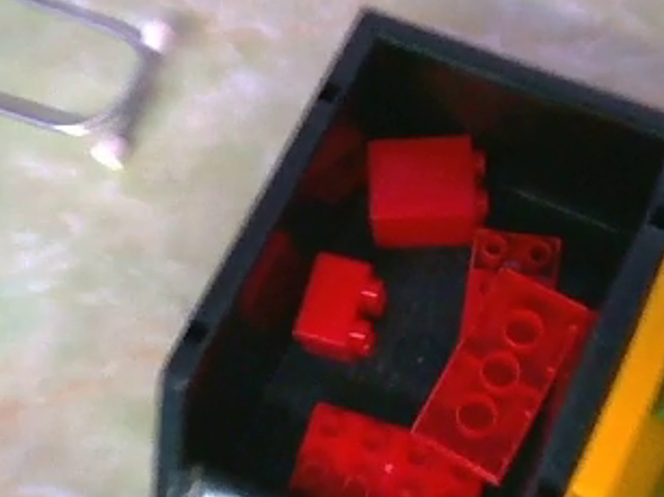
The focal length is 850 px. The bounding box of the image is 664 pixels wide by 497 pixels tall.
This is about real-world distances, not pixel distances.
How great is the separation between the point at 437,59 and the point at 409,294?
0.096m

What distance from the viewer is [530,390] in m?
0.272

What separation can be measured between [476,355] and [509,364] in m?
0.012

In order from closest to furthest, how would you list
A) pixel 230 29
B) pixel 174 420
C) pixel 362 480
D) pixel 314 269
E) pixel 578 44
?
pixel 174 420, pixel 362 480, pixel 314 269, pixel 578 44, pixel 230 29

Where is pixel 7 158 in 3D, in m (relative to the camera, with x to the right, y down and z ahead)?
(-0.146, -0.040, 0.378)

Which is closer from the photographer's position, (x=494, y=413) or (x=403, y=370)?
(x=494, y=413)

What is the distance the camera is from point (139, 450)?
32.7 cm

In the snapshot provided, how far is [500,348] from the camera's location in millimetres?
282

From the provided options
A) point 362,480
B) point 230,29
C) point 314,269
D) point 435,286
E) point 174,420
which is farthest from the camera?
point 230,29

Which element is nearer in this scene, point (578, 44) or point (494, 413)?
point (494, 413)

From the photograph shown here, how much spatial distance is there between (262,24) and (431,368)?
175mm

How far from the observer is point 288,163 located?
273mm

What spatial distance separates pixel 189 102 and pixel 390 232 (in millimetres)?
118

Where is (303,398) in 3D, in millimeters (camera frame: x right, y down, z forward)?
(-11, 58, 322)

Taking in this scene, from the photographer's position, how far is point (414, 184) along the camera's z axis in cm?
31.1

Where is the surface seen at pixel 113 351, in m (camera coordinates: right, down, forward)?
(-0.089, 0.042, 0.342)

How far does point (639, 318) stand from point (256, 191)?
0.172 m

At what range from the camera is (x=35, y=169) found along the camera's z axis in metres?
0.374

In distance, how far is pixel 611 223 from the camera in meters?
0.327

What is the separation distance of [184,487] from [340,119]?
0.133 metres

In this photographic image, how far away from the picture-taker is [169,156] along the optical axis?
0.368 m

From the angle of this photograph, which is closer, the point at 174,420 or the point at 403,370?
the point at 174,420

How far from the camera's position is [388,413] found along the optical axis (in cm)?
31.6
